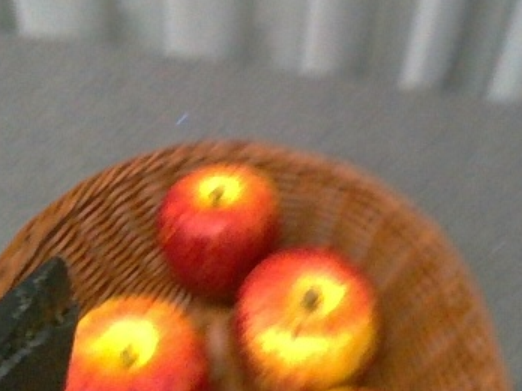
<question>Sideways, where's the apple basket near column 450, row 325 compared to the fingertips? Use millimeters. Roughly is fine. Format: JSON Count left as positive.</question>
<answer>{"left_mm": -89}</answer>
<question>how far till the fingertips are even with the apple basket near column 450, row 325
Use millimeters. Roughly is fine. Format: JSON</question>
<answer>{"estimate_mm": 124}</answer>
